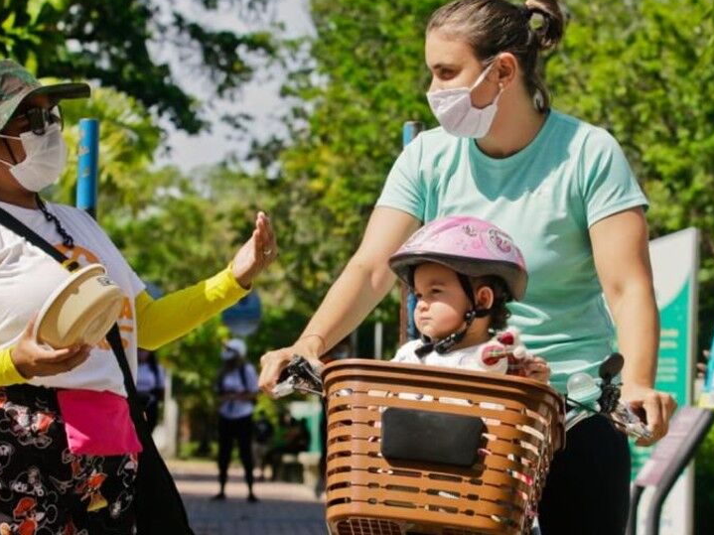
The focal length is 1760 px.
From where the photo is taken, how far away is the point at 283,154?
132 ft

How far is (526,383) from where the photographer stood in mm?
3401

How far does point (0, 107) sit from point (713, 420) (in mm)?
5280

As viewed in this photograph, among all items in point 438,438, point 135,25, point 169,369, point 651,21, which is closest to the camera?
point 438,438

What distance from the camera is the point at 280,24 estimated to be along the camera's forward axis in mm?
31933

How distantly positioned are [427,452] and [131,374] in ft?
4.32

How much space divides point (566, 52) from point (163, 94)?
10940mm

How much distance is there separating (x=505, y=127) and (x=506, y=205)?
0.22 meters

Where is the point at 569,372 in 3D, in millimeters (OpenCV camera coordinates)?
(505, 250, 4173)

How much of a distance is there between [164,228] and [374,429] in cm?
5699

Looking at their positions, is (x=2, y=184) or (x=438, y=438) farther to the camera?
(x=2, y=184)

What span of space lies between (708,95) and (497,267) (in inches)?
1077

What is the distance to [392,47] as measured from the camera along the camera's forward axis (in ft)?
130

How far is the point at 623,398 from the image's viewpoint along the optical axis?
3851mm

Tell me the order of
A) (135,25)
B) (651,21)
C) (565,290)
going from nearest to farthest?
(565,290), (135,25), (651,21)

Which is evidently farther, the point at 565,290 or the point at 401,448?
the point at 565,290

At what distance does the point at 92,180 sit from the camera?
8.68 metres

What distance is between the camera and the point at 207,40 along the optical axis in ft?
98.1

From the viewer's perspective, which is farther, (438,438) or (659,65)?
(659,65)

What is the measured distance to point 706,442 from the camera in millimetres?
13065

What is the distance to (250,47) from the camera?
3028 cm

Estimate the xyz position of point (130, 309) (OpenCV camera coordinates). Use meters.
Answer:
(-0.60, 0.11, 4.64)

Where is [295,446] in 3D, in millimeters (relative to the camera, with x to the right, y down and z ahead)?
(-1113, 3232, 31800)
